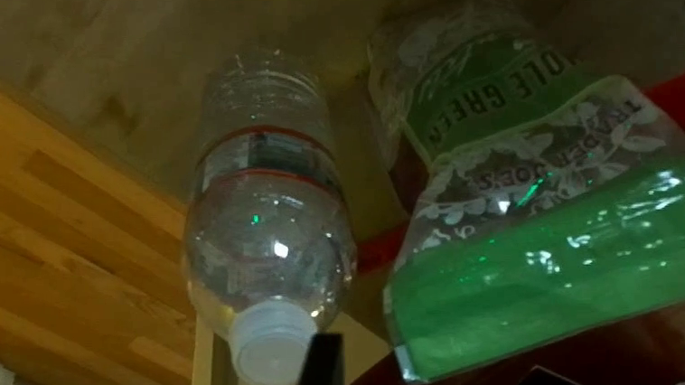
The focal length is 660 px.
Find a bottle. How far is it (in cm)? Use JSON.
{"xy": [269, 248], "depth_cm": 22.0}
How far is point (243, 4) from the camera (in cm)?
32.4
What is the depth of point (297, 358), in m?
0.209
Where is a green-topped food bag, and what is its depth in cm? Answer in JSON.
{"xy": [583, 225], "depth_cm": 20.4}
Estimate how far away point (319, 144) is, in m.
0.272
